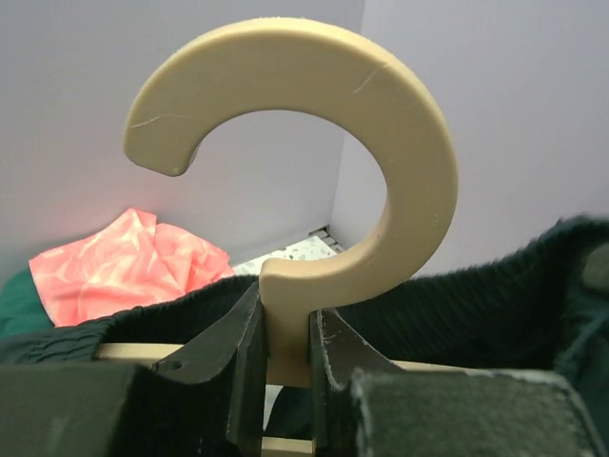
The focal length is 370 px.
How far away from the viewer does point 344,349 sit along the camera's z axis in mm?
82

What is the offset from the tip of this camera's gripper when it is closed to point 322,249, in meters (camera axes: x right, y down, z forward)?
(0.034, 0.016, 0.675)

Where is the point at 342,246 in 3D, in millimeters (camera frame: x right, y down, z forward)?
(76, 35, 898)

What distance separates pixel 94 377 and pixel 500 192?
0.597 metres

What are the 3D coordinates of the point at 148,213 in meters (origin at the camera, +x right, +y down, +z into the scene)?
(-0.266, -0.029, 0.608)

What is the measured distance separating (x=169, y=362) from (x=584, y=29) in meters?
0.539

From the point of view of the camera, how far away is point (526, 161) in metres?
0.501

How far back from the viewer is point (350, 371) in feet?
0.224

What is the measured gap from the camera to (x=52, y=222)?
0.530 m

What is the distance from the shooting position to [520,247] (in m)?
0.541

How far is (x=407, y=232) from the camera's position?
3.43 inches

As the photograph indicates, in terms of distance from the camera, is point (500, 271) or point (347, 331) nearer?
point (347, 331)

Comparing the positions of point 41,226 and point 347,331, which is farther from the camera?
point 41,226

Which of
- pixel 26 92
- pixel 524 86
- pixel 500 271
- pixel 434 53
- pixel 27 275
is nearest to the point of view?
pixel 500 271

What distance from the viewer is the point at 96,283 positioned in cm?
52.7

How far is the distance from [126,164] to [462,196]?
525 millimetres

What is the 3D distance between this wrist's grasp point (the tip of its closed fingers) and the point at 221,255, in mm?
458

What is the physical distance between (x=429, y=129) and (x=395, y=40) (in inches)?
24.94

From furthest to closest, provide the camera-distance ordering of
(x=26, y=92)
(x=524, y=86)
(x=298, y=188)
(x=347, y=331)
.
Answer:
(x=298, y=188), (x=524, y=86), (x=26, y=92), (x=347, y=331)

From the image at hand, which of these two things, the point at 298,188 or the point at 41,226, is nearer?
the point at 41,226

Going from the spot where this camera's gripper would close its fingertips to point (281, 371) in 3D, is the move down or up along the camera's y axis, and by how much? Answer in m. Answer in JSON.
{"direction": "down", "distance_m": 0.023}

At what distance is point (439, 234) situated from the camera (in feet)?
0.281

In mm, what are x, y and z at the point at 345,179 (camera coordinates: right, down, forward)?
(78, -115, 820)

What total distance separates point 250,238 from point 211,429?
73.5 cm

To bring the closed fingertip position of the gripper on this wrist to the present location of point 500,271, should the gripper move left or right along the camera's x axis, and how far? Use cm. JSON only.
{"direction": "right", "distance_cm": 7.8}

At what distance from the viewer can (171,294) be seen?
0.542 meters

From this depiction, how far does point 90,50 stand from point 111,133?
107 millimetres
